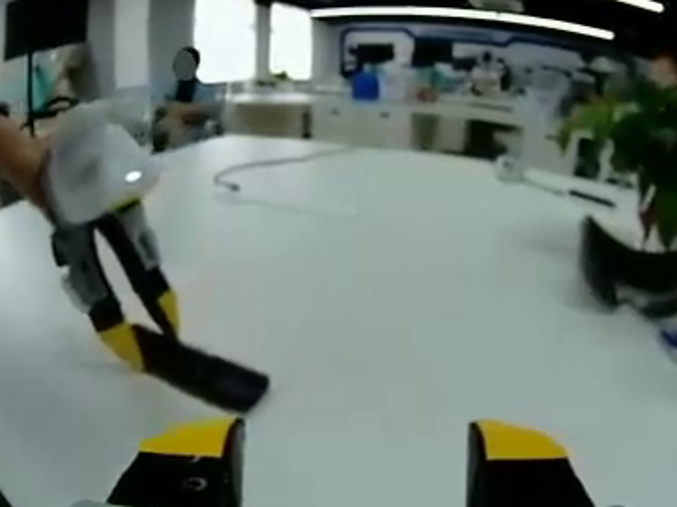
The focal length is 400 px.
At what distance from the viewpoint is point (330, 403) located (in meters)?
0.28

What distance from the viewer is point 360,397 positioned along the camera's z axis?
28.5 cm

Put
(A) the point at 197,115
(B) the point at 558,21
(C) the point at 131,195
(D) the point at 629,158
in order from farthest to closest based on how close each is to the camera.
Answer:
(B) the point at 558,21 → (A) the point at 197,115 → (D) the point at 629,158 → (C) the point at 131,195

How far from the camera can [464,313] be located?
0.39 m

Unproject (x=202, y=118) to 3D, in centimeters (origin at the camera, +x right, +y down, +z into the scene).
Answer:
(-92.1, -89.8, 246.2)

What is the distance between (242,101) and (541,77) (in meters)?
4.03

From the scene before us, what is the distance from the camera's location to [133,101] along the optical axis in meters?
3.26

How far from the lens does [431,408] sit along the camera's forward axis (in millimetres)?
273

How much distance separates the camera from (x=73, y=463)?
200mm

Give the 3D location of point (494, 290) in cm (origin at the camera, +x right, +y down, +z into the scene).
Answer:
(17.6, 4.4, 42.3)

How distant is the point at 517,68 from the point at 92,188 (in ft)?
18.58

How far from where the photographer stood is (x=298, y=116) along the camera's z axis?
3310mm

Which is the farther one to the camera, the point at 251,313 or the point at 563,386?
the point at 251,313

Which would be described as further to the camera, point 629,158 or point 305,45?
point 305,45

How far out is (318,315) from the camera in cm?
38.3

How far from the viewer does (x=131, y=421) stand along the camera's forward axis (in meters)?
0.25

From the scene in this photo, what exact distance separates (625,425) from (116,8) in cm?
469.7

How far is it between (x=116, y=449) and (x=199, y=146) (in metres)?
1.11

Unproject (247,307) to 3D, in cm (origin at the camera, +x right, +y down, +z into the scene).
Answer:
(-9.1, 5.5, 39.2)

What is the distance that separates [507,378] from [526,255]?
0.26 meters

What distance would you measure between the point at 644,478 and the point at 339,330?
29.2cm

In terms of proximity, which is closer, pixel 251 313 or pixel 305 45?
pixel 251 313

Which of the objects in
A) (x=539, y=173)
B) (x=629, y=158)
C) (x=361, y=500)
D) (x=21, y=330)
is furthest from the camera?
(x=539, y=173)
